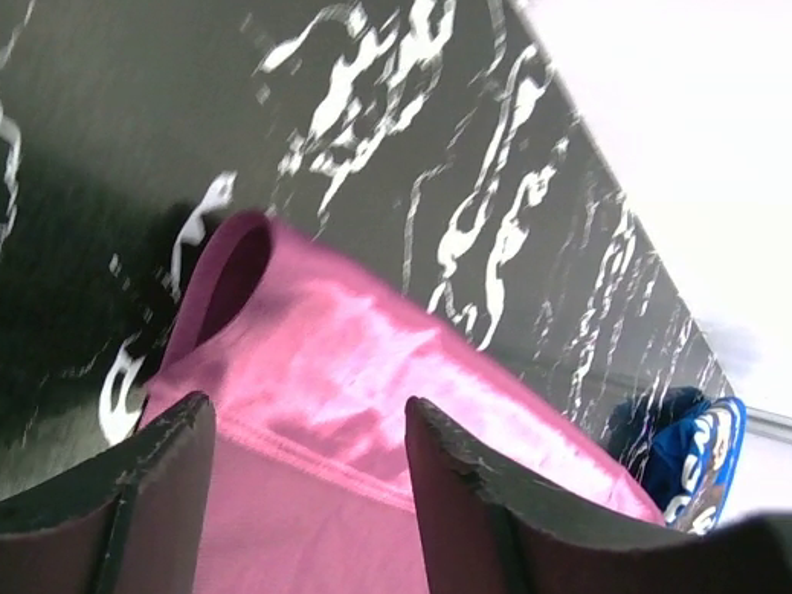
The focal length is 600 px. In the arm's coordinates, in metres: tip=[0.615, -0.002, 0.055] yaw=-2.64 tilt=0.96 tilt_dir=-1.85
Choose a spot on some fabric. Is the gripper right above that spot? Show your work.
Fabric: at (307, 353)
Spot straight below the gripper: (241, 382)
Gap right in the picture ≈ 0.024 m
Gap up in the picture ≈ 0.004 m
Picture right, in the arm's axes = (cos(yaw), sin(yaw)) = (cos(-2.64), sin(-2.64)) = (-0.877, -0.481)
Picture up, in the arm's axes = (-sin(yaw), cos(yaw)) = (0.481, -0.877)
Move = gap right × picture right + gap up × picture up = 0.024 × (-0.877, -0.481) + 0.004 × (0.481, -0.877) = (-0.019, -0.015) m
New position = tip + move = (0.615, -0.002) + (-0.019, -0.015) = (0.596, -0.017) m
Length of the move = √((-0.019)² + (-0.015)²) = 0.024 m
Lined up (within 0.02 m)? 0.024 ≥ 0.02, so no
